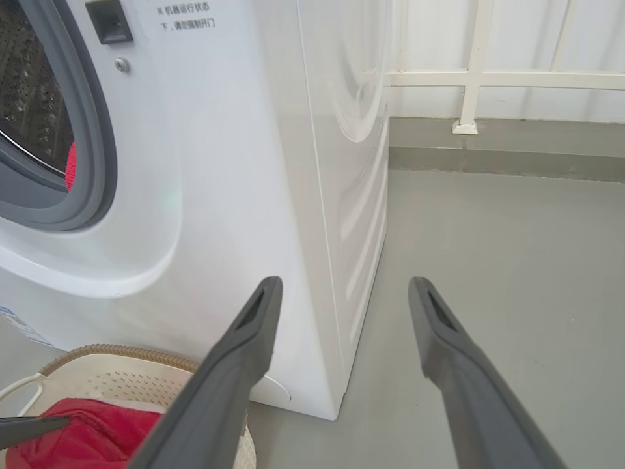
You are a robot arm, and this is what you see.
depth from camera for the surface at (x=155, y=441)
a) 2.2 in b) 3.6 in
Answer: a)
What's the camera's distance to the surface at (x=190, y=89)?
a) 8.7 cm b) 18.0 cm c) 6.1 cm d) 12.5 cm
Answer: b)
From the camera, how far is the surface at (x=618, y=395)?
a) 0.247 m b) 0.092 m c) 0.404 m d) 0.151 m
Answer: c)
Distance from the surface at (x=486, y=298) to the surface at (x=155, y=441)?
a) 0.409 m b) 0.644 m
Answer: b)
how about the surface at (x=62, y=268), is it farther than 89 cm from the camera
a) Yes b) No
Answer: b)
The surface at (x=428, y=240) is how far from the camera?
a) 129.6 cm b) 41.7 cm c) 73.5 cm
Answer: c)
